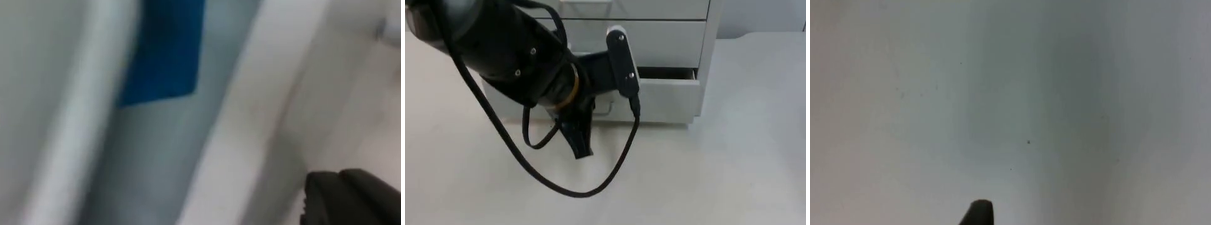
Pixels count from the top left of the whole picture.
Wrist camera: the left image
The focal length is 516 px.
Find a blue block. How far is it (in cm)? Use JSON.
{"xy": [169, 23], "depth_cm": 18.3}
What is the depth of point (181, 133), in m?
0.186
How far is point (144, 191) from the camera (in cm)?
19.7
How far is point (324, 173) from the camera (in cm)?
11.5
